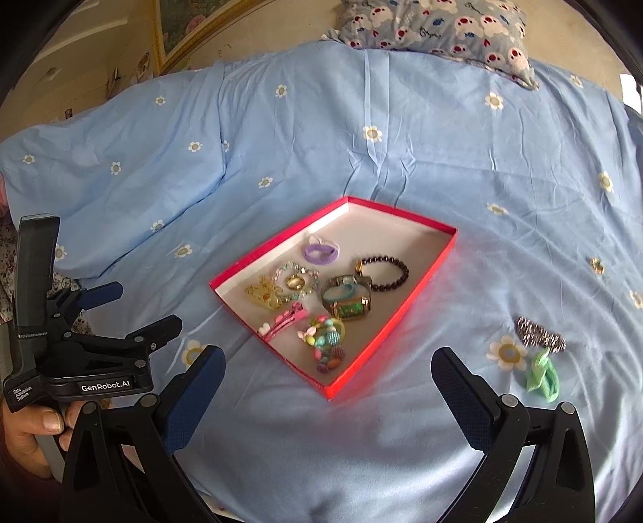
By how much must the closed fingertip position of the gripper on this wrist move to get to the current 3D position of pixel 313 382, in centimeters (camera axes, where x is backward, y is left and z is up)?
(-5.4, 1.2, -4.8)

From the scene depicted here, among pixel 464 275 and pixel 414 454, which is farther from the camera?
pixel 464 275

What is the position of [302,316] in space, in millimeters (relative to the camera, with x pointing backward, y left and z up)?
(-267, 27, -45)

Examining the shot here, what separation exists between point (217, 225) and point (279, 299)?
35.1cm

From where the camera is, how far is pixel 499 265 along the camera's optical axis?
274 mm

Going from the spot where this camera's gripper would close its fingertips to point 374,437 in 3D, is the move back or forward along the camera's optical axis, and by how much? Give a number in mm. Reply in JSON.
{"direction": "forward", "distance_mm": 23}

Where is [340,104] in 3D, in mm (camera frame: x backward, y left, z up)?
(-512, -34, 427)

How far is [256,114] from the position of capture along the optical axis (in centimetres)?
64.5

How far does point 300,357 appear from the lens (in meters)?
0.227

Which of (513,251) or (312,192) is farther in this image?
(312,192)

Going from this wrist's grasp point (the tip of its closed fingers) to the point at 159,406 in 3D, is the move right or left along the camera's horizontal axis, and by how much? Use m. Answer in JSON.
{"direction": "left", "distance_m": 0.055}

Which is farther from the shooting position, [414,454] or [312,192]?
[312,192]

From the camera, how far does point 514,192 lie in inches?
14.59

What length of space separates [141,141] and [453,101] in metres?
0.941

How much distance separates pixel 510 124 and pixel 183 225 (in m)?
0.864

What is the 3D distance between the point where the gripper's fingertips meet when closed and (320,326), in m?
0.124

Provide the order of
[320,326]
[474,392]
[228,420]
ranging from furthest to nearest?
[320,326], [228,420], [474,392]

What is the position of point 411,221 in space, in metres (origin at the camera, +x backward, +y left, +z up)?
(-0.369, -0.134, 0.087)

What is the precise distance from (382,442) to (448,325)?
0.448 feet

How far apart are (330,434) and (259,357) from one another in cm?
11.0

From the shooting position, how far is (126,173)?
0.540m

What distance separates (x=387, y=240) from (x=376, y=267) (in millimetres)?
66

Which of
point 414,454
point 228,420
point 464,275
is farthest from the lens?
point 464,275

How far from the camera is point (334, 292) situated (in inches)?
11.47

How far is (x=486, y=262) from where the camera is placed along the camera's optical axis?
28.5 cm

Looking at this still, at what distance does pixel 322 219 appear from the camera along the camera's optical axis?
41.0cm

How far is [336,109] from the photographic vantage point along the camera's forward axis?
521mm
